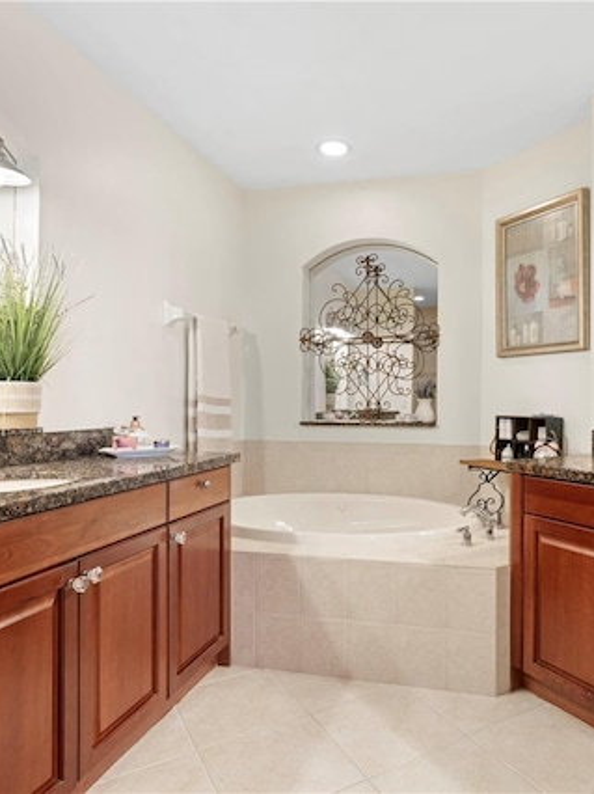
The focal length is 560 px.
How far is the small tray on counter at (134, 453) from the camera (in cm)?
213.4
